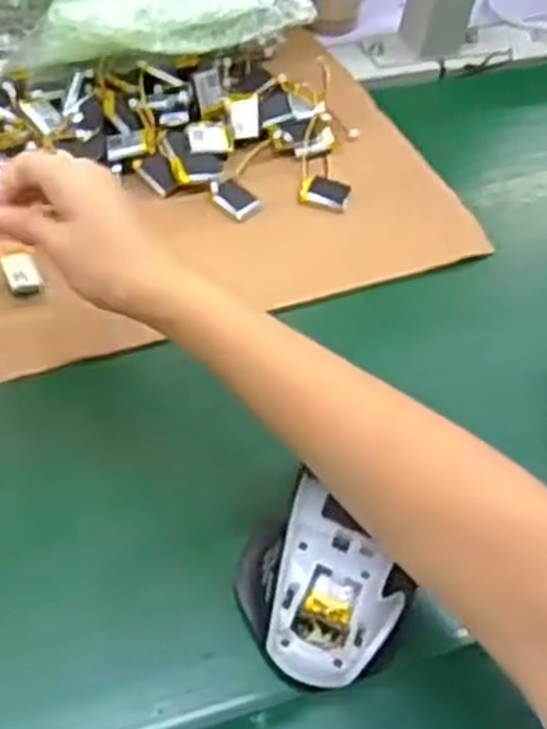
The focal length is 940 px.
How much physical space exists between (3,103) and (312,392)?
318mm

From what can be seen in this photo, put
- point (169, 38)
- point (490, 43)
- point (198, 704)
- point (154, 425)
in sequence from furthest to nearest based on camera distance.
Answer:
1. point (490, 43)
2. point (169, 38)
3. point (154, 425)
4. point (198, 704)

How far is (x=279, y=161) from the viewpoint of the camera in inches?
25.07

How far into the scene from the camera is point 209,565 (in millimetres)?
444

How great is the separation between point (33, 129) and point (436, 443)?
342 mm

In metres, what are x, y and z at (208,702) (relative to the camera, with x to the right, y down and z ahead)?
(-0.029, 0.141, 0.417)

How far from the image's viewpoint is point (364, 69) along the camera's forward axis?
0.742 metres

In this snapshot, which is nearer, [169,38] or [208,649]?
[208,649]

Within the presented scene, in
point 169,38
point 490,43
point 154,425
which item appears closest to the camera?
point 154,425

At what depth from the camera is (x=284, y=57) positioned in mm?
705

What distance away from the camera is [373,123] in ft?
2.212

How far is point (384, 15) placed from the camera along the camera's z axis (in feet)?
2.623

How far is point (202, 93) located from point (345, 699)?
39.1cm

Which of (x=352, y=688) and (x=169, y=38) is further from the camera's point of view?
(x=169, y=38)

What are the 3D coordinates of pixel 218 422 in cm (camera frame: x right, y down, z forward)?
(-2.9, 2.8, 47.4)

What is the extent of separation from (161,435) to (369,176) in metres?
0.262

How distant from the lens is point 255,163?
0.632 m

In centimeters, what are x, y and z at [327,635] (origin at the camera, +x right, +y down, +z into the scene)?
(2.1, 11.3, 42.2)

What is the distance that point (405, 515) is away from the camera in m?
0.403

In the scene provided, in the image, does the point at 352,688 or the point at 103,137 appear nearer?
the point at 352,688

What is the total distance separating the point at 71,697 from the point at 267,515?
117 mm

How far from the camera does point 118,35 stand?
0.561 meters

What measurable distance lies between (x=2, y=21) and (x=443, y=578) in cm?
43.8
